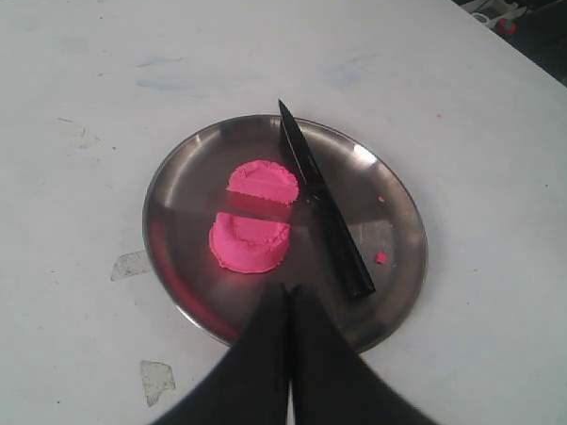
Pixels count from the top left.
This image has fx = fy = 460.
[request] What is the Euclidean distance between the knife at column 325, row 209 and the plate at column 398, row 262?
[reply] 8.4 centimeters
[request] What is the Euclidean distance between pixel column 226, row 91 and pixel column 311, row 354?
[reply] 50.3 centimeters
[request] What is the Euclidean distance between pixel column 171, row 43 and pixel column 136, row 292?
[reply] 34.8 centimeters
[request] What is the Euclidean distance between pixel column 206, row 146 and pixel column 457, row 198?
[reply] 27.3 centimeters
